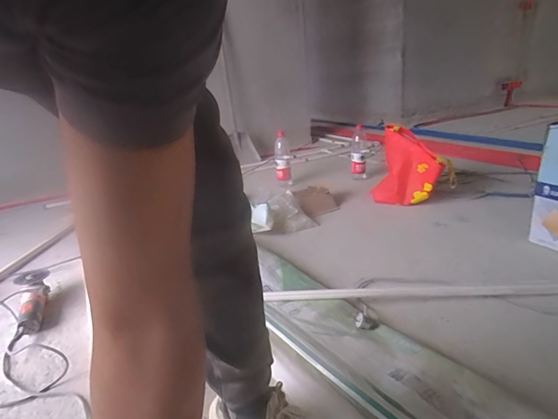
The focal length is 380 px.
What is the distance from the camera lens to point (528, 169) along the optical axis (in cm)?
209.0

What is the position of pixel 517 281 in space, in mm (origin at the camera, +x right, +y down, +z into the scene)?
(749, 226, 1180)

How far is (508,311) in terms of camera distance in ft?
3.31

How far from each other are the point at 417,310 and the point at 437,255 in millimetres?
482

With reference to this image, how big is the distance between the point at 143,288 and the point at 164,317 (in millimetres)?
28

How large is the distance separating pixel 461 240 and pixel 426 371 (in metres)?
0.89

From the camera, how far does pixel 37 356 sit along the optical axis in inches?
37.48

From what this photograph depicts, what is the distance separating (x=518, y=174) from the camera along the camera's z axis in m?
2.09

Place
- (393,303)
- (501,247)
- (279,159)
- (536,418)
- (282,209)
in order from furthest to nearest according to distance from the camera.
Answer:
(279,159)
(282,209)
(501,247)
(393,303)
(536,418)

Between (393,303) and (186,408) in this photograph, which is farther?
(393,303)

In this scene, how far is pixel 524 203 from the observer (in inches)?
62.39

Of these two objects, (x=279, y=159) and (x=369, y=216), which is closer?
(x=369, y=216)

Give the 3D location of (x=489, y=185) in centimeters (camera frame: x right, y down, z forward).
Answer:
(109.7, -12.7, 196.5)

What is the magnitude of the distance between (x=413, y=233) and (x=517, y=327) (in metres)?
0.67

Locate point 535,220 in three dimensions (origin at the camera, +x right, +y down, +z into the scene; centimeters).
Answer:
(91.0, 3.8, 133.4)

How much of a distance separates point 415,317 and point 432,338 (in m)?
0.08

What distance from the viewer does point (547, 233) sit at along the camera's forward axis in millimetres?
1290

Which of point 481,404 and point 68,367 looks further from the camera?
point 68,367

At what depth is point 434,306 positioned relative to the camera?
103.0cm

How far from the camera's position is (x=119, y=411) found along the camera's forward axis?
0.29 metres

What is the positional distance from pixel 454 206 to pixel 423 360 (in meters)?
1.09

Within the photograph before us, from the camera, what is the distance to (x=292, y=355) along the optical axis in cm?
83.7

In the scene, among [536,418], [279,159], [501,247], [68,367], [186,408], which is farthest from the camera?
[279,159]
